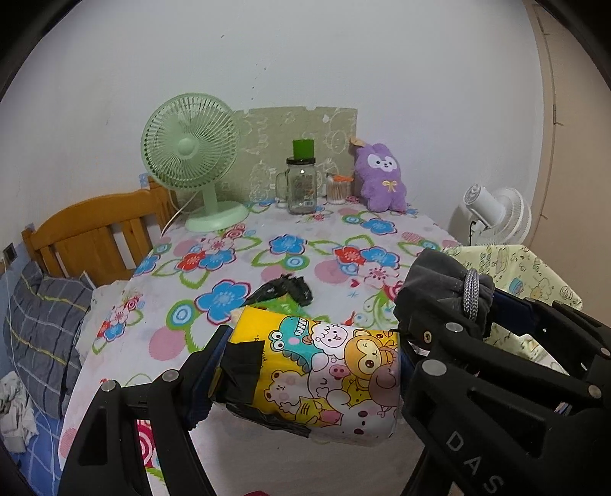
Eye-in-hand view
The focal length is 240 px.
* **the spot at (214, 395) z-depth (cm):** 7.6
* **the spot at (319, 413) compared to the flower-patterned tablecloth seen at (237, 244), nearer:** spot at (319, 413)
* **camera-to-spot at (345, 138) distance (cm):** 61.8
